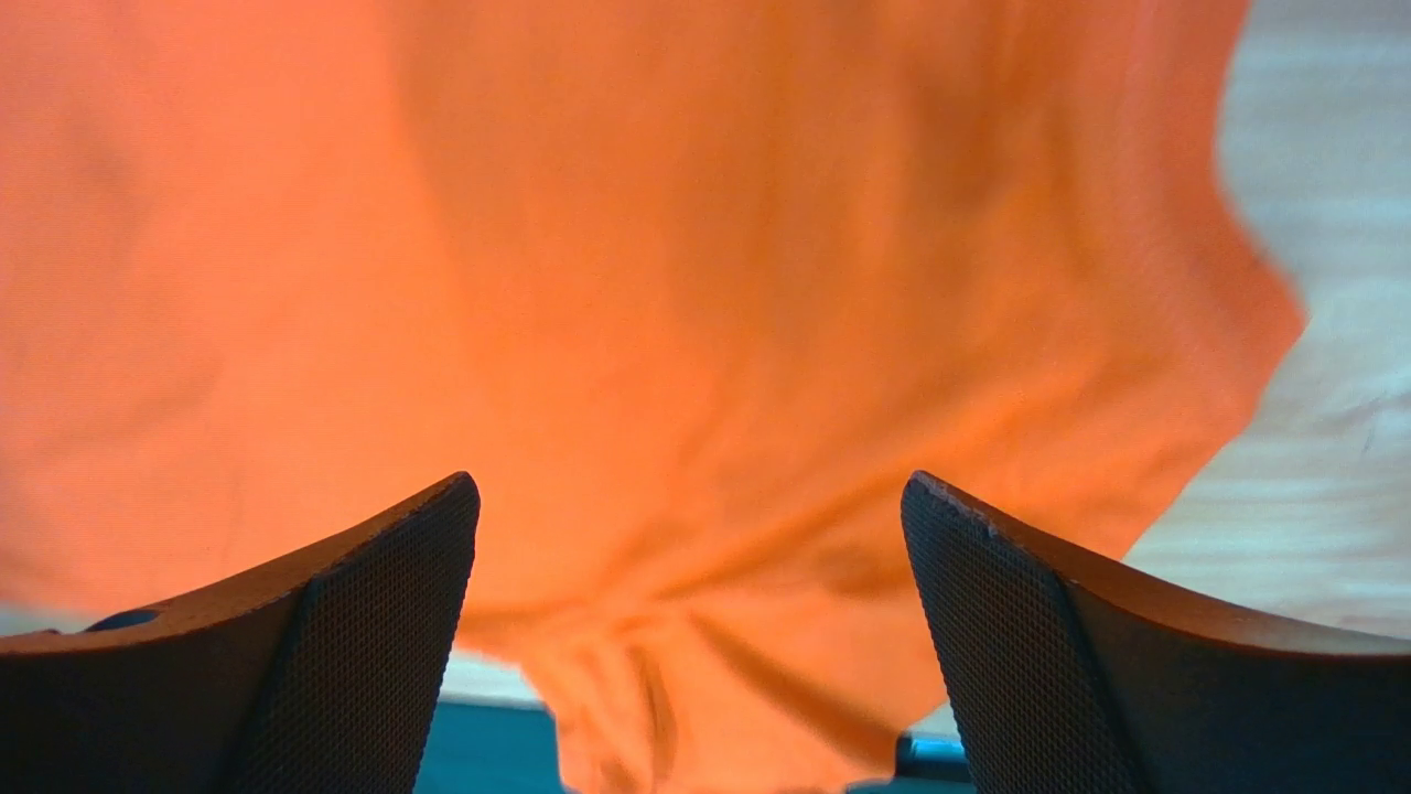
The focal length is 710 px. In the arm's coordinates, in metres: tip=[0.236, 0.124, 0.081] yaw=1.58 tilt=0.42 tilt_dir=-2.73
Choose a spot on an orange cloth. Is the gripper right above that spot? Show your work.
Orange cloth: at (663, 299)
Spot straight below the gripper: (736, 341)
Error right in the picture ~ -0.022 m
Error up in the picture ~ 0.012 m
Picture right, in the arm's axes = (cos(yaw), sin(yaw)) = (cos(1.58), sin(1.58)) = (-0.009, 1.000)
Picture up, in the arm's axes = (-sin(yaw), cos(yaw)) = (-1.000, -0.009)
Move = error right * picture right + error up * picture up = -0.022 * (-0.009, 1.000) + 0.012 * (-1.000, -0.009) = (-0.012, -0.022) m
New position = tip + move = (0.236, 0.124) + (-0.012, -0.022) = (0.224, 0.102) m
Distance to move = sqrt((-0.012)**2 + (-0.022)**2) = 0.025 m
Lined up (within 0.02 m)? 0.025 >= 0.02, so no
